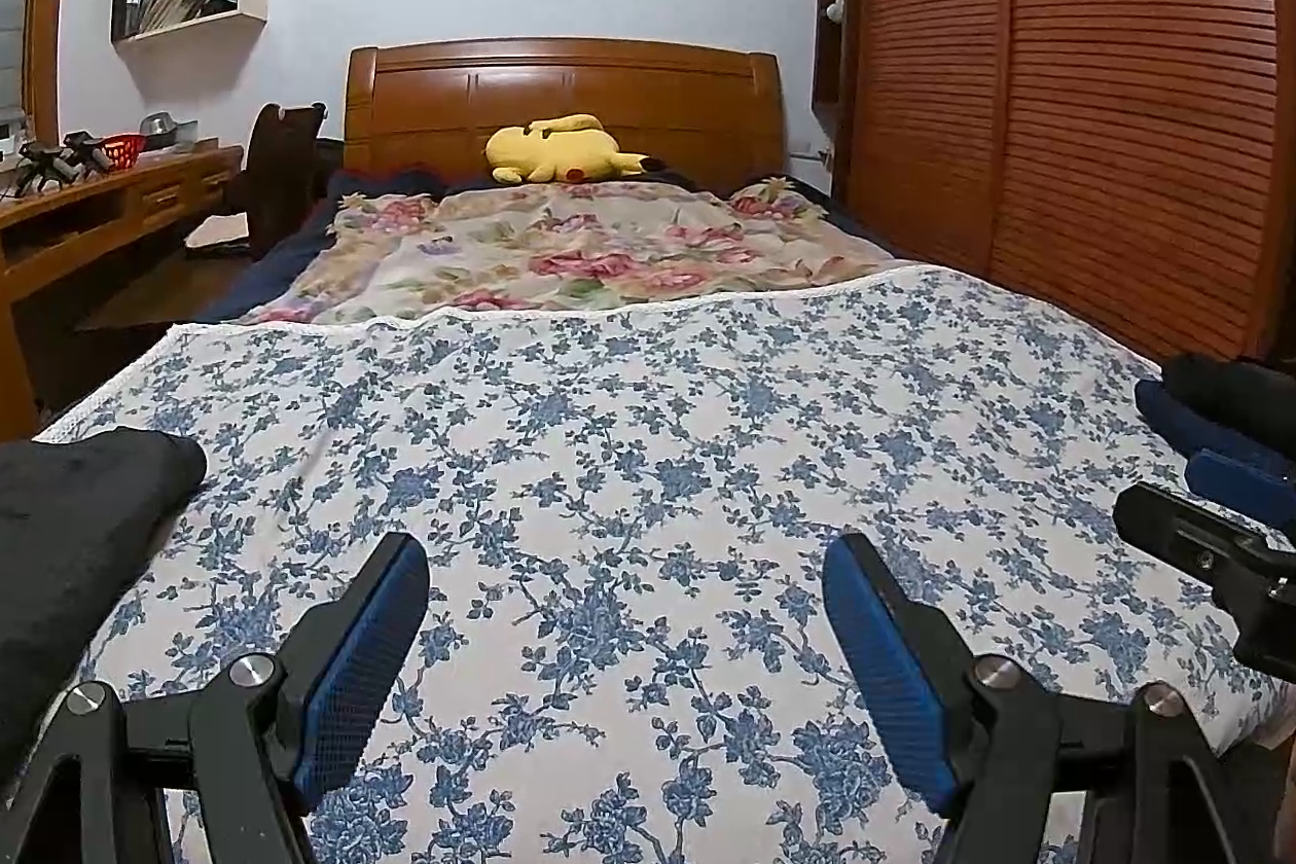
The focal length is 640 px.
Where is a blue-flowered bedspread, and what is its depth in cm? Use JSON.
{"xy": [641, 433], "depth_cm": 60.8}
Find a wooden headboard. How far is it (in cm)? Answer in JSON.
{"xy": [569, 94], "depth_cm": 187.9}
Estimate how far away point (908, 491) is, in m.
0.52
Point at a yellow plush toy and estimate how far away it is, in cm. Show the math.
Pixel: (559, 160)
Endpoints: (485, 159), (617, 142)
Size in the image = √((617 − 485)² + (159 − 142)²) = 133 px
Actual size ≈ 39.4 cm
Depth = focal length × actual size ÷ size in the image = 640 × 39.4 ÷ 133 = 189.6 cm
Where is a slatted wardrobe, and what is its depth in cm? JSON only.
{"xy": [1104, 32], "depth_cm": 75.7}
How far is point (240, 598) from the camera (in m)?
0.36
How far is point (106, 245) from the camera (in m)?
1.13
